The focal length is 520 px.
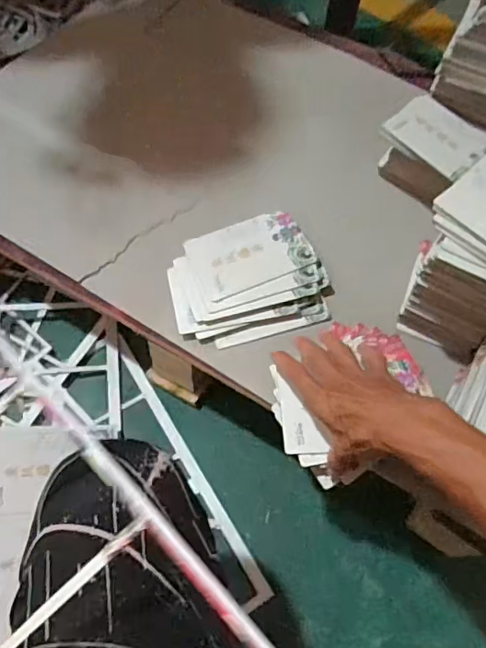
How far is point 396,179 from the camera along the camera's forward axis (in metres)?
0.669

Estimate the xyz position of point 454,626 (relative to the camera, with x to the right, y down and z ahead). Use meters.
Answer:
(0.237, 0.340, 0.582)

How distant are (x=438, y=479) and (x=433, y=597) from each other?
0.341m

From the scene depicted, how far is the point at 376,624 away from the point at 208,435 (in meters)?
0.296

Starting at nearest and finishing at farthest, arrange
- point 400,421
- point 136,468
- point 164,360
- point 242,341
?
point 136,468 < point 400,421 < point 242,341 < point 164,360

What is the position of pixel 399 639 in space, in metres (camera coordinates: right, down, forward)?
(0.179, 0.359, 0.590)

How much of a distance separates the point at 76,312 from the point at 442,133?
0.542 metres

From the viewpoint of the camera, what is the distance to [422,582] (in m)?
0.610

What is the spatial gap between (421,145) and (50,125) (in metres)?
0.494

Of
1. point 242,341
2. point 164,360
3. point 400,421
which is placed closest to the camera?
point 400,421

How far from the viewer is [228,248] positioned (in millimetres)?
609

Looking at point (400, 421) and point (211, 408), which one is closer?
point (400, 421)

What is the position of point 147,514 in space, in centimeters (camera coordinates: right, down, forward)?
(-4.8, 9.6, 26.1)

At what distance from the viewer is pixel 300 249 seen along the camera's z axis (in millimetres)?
609

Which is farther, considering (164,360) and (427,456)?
(164,360)

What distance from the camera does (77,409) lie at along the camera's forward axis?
0.674m

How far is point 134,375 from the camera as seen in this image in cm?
70.8

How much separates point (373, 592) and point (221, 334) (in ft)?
1.171

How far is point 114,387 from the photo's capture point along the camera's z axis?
0.697 meters

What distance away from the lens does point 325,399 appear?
17.28 inches

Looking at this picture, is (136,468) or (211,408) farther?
(211,408)

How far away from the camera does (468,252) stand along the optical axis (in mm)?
462

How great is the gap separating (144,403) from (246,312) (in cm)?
21.5
